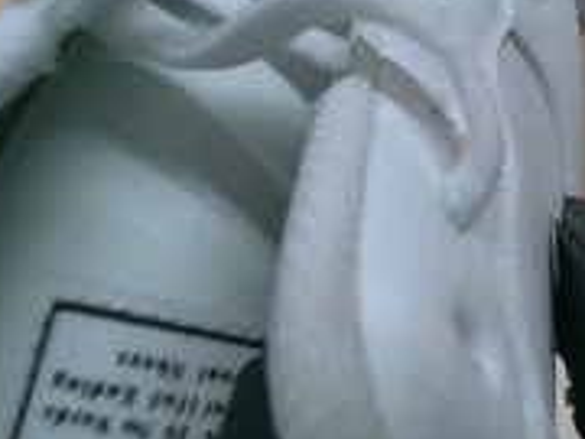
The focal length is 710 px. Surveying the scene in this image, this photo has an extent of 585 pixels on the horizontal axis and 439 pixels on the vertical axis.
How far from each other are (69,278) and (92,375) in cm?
1.2

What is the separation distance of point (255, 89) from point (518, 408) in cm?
5.5

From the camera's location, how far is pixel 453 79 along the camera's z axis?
88 mm

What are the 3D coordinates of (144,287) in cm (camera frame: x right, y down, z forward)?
(-1.8, 0.8, 9.3)

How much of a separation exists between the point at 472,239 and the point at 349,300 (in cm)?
1.9

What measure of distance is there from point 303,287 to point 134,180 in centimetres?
3.9

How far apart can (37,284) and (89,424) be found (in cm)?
1.8

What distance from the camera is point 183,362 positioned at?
91mm

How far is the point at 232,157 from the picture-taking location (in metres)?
0.097

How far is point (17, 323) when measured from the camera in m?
0.094

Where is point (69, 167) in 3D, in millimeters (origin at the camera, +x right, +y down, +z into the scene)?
(-28, -7, 98)

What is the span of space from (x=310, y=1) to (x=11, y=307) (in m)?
0.054

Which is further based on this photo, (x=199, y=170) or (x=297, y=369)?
(x=199, y=170)

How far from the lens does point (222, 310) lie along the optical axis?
92 mm

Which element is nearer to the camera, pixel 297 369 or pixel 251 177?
pixel 297 369

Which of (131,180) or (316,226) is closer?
(316,226)

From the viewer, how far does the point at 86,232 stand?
3.75 inches

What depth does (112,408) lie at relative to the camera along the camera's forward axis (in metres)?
0.091

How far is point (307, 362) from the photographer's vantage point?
6.2 centimetres

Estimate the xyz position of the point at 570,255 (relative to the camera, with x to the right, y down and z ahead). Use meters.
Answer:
(0.035, 0.005, 0.086)

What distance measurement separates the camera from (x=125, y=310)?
93 millimetres
